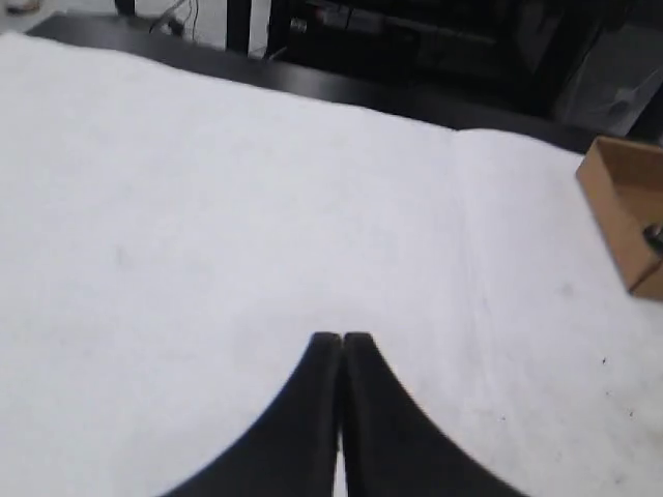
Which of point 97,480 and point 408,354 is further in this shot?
point 408,354

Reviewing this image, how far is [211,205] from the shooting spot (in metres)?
0.353

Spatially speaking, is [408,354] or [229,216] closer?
[408,354]

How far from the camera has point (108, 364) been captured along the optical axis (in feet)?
0.819

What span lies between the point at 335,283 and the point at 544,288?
0.146 m

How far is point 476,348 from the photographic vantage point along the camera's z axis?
0.298 m

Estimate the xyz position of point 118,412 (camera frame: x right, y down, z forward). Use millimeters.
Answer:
(-97, 84, 233)

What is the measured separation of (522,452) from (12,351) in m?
0.251

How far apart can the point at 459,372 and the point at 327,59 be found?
125.2cm

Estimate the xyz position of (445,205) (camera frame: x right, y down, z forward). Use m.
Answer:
(0.090, -0.017, 0.403)

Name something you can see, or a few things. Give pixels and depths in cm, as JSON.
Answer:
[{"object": "box", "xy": [620, 216], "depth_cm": 37.1}]

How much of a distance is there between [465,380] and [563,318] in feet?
0.308

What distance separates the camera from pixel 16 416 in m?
0.224

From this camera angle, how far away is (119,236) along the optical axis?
316 mm

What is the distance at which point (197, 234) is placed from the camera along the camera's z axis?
0.329 meters

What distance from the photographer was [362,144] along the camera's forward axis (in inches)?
17.88

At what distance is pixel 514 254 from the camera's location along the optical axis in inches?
14.64

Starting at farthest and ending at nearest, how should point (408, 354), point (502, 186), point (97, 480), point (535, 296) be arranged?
point (502, 186)
point (535, 296)
point (408, 354)
point (97, 480)
